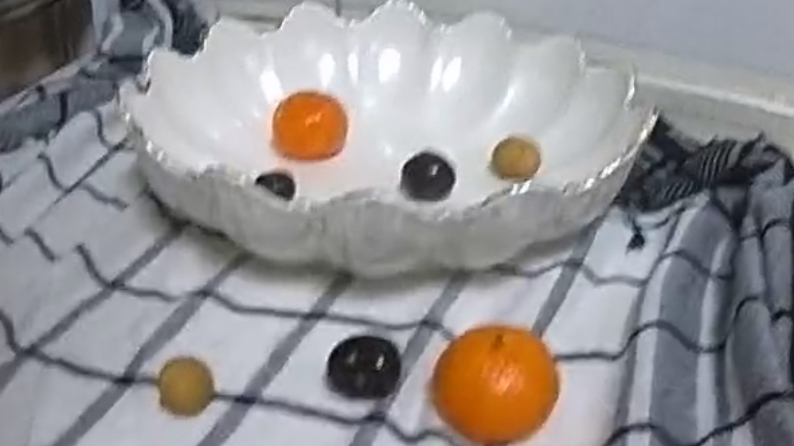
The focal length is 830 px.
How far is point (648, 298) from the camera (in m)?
0.357
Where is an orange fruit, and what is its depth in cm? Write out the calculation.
Location: (493, 386)
Edge pixels: (453, 340), (539, 427)
Size in pixels = sqrt((539 - 453)**2 + (427 - 340)**2) = 122 px
Physical size ~ 4.4 cm
Distance = focal length * physical size / size in pixels = 830 * 4.4 / 122 = 29.9 cm
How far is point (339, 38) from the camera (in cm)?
52.6
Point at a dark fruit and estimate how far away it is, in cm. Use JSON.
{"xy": [367, 360], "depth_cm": 31.3}
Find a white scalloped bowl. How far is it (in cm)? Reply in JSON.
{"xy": [418, 87], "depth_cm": 52.7}
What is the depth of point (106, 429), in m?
0.302
